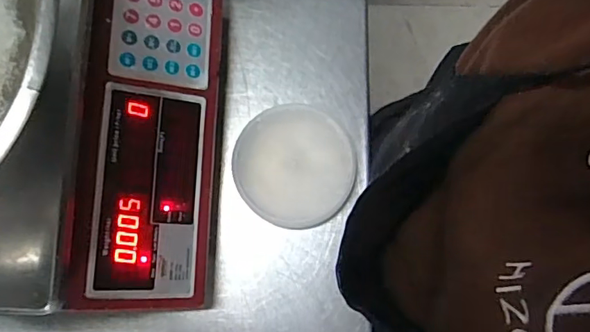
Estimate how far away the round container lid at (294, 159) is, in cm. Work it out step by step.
Edges: (231, 166), (357, 166)
Actual span ≈ 10.9 cm
Apparent span = 357 - 231 = 126 px
Focal length ≈ 510 px
Distance from the camera = focal length · actual span / apparent span = 510 · 10.9 / 126 = 44.1 cm
